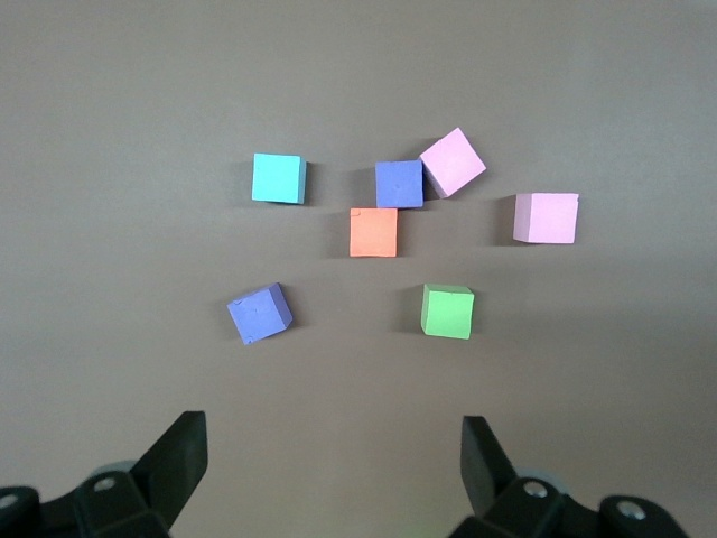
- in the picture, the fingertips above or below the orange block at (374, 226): below
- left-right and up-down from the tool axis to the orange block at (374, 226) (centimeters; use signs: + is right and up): (+3, +9)
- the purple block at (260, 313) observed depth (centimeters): 58
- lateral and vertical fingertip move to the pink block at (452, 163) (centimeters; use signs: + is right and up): (+12, +17)
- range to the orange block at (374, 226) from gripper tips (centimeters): 42
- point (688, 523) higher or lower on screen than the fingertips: lower
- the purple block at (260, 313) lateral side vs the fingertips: left
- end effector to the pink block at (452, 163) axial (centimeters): 40
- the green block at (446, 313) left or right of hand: right
